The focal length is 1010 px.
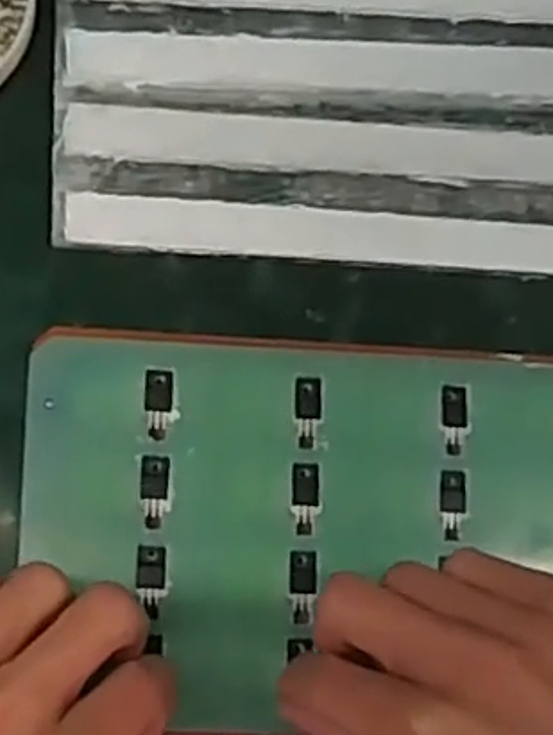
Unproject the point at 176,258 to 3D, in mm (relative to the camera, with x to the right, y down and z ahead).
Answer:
(-40, -42, 410)

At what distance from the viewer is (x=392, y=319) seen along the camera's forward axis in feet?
1.37

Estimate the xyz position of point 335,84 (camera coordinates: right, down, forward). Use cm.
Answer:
(2.3, -11.2, 43.1)

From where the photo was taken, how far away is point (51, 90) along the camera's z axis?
1.359ft

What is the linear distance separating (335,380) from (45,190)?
13.7cm

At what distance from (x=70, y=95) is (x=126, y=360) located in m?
0.11

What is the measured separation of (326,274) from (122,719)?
0.20 m

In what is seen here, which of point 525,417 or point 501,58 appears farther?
point 501,58

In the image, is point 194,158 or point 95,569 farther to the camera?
point 194,158

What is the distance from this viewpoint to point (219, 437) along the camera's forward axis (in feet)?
1.21

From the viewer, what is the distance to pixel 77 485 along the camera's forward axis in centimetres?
36.0

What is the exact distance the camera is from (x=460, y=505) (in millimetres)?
378

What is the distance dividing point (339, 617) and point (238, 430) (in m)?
0.09

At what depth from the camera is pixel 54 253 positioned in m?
0.40

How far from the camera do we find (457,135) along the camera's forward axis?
0.43 metres

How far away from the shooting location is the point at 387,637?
0.966 ft

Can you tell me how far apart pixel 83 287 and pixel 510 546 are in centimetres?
19.2

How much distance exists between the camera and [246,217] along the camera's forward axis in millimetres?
415

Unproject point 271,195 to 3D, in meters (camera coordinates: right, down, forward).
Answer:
(-0.003, -0.067, 0.419)

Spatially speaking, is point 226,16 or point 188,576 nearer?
point 188,576

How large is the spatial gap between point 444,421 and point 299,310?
0.07 meters
